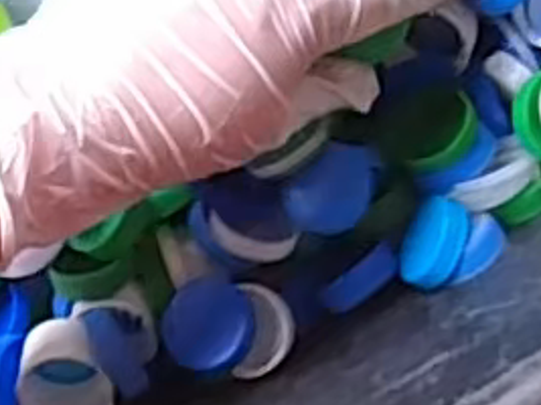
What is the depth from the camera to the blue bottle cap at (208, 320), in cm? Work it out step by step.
Edges: (208, 277), (208, 377)
True size parallel to the image plane: about 3.3 cm
Size in pixels = 377 - 277 = 100 px
Focal length: about 1160 px
Depth = focal length * true size / size in pixels = 1160 * 3.3 / 100 = 38.3 cm
